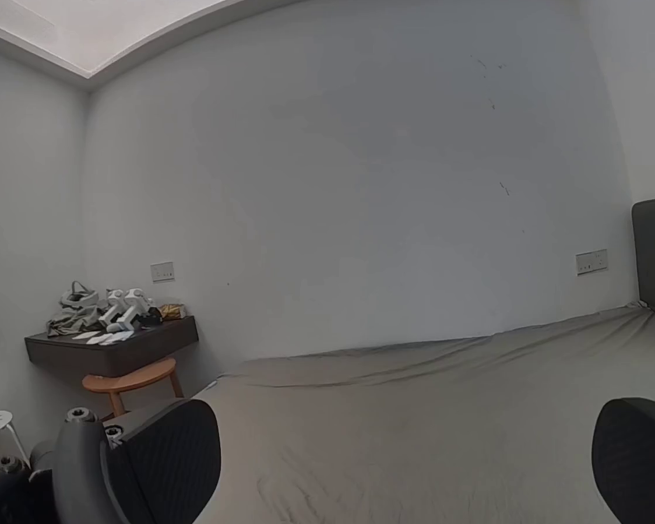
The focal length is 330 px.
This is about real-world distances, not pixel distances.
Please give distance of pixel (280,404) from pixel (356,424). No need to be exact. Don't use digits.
Thirty-three centimetres.

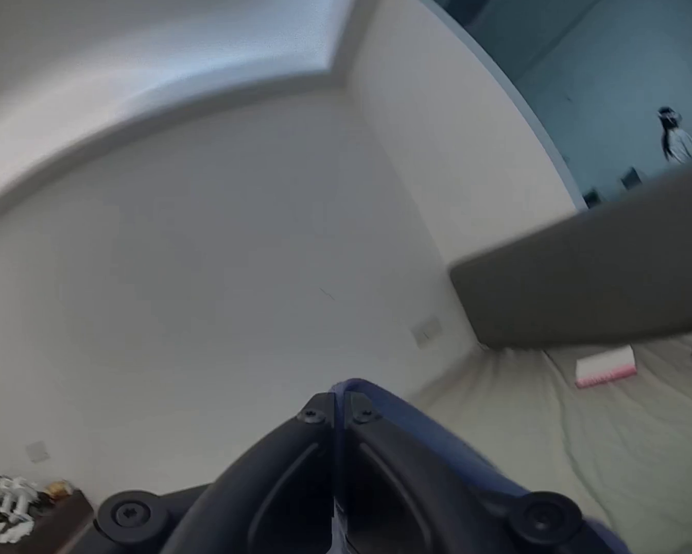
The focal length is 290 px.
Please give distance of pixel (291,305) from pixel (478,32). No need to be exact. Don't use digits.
Five hundred eighty-eight centimetres.

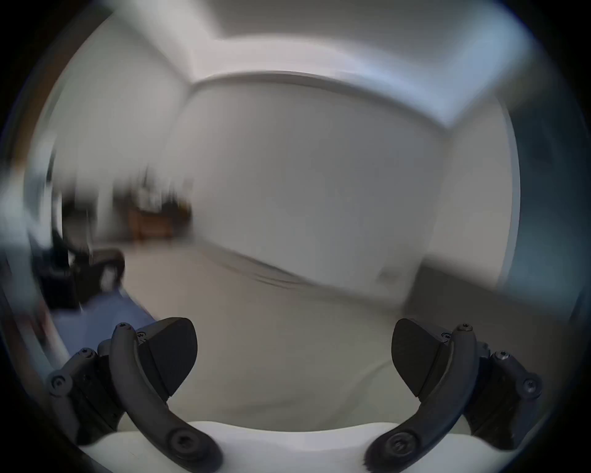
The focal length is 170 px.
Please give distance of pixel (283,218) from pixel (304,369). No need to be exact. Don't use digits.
One hundred nineteen centimetres.

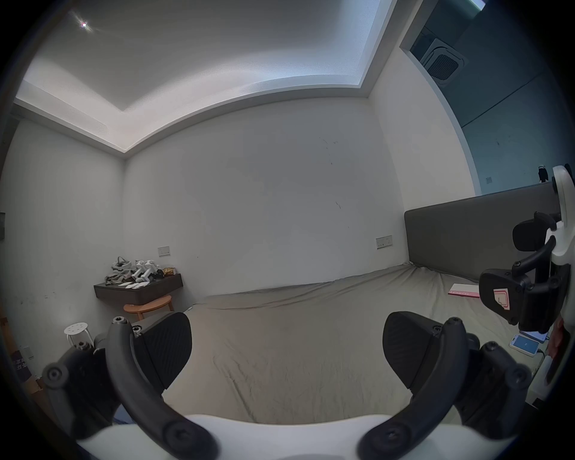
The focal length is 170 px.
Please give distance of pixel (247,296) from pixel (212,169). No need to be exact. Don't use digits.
One hundred twenty-three centimetres.

